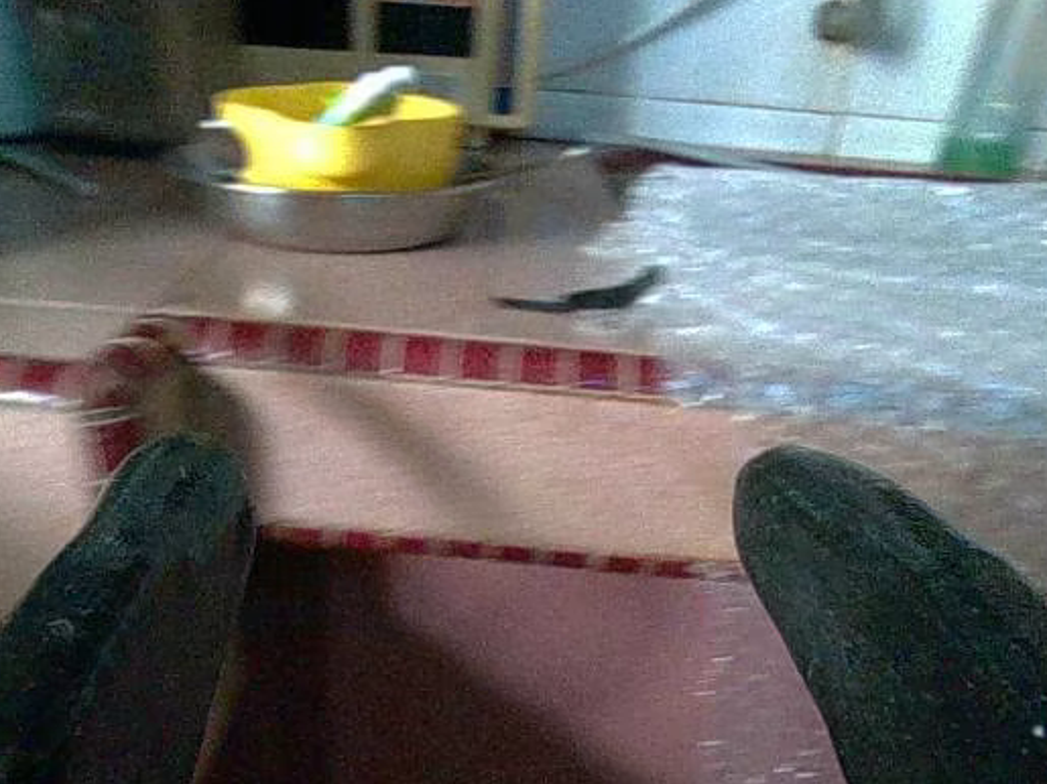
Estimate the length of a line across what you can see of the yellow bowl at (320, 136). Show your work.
Real size ≈ 10.0 cm
Opposite edges: (238, 136), (460, 136)
Apparent size = 460 - 238 = 222 px
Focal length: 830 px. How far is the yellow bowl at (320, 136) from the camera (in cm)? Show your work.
Depth = focal length × real size / apparent size = 830 × 10.0 / 222 = 37.4 cm
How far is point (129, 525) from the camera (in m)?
0.075
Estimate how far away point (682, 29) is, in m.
0.720
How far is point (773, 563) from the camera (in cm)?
9.5
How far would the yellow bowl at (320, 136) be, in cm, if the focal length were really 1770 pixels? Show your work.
Depth = focal length × real size / apparent size = 1770 × 10.0 / 222 = 79.7 cm
